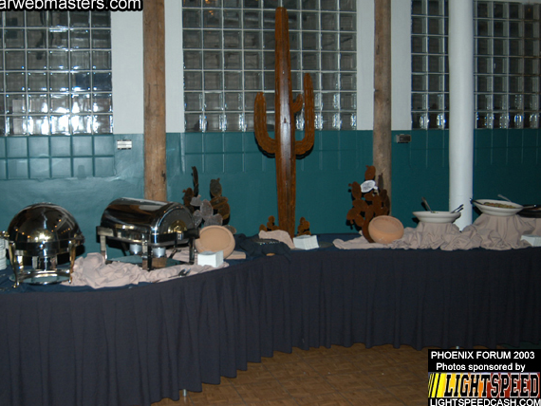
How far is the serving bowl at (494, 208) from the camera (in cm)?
497.0
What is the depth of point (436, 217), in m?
5.12
